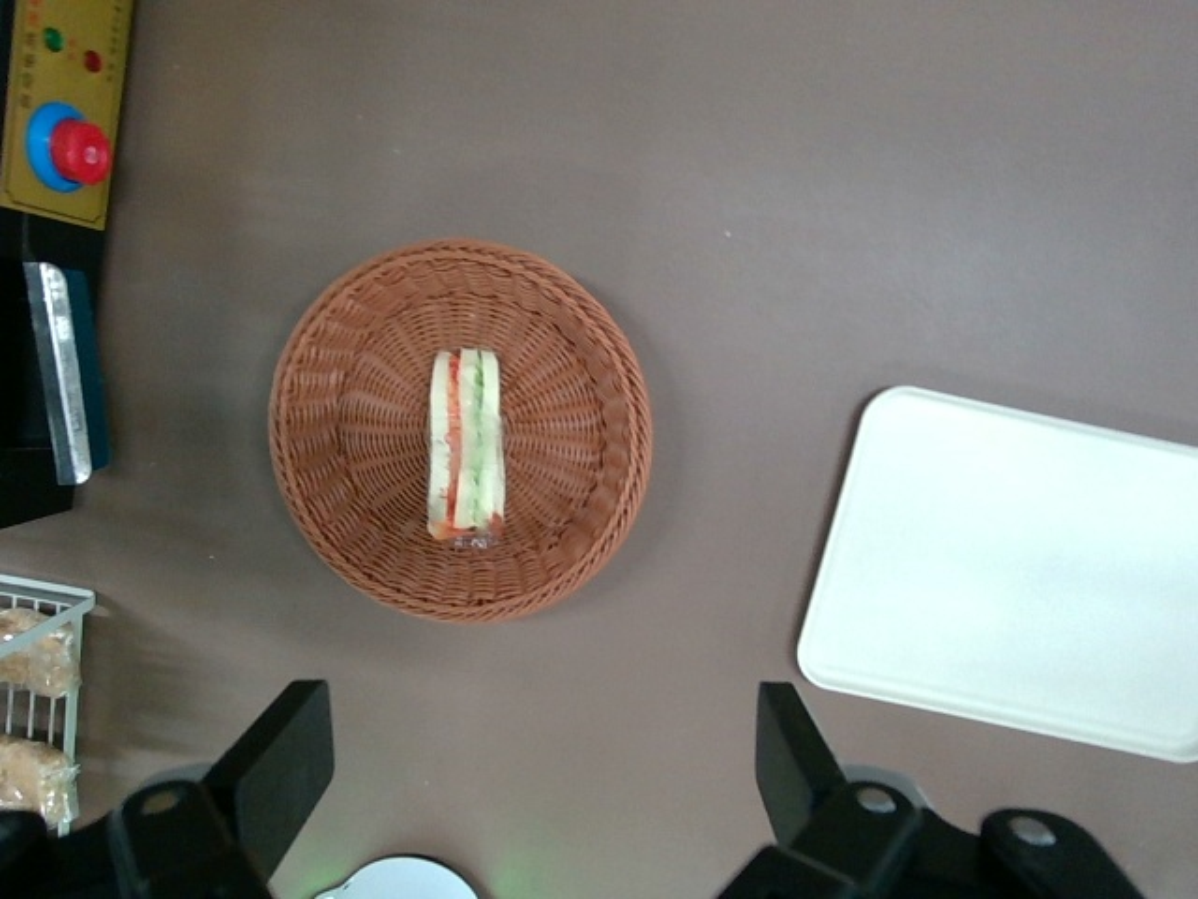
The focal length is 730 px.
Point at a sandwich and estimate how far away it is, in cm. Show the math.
Pixel: (467, 442)
Opposite edges: (466, 349), (466, 540)
Size in pixels = 540 - 349 = 191 px
Real size ≈ 14.0 cm
Depth = focal length · real size / size in pixels = 730 · 14.0 / 191 = 53.5 cm
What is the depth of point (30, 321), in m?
0.522
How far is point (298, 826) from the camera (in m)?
0.132
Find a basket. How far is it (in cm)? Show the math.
Pixel: (345, 478)
Opposite edges: (270, 430), (652, 430)
Size in pixels = 652 - 270 = 382 px
Real size ≈ 29.6 cm
Depth = focal length · real size / size in pixels = 730 · 29.6 / 382 = 56.6 cm
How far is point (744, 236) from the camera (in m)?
0.574
